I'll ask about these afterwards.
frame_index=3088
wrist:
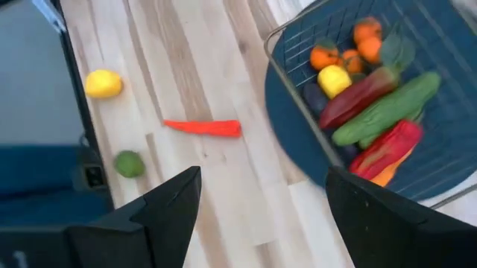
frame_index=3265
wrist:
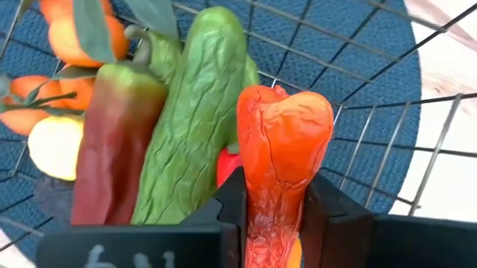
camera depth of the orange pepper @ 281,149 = 0.077m
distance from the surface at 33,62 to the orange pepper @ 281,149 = 0.242m
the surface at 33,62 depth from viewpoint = 0.207m
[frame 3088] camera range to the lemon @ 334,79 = 0.369m
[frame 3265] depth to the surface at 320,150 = 0.078m
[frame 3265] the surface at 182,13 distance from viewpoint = 0.200m
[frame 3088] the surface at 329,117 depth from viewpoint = 0.356m
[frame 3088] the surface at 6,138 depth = 0.495m
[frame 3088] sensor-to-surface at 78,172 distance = 0.416m
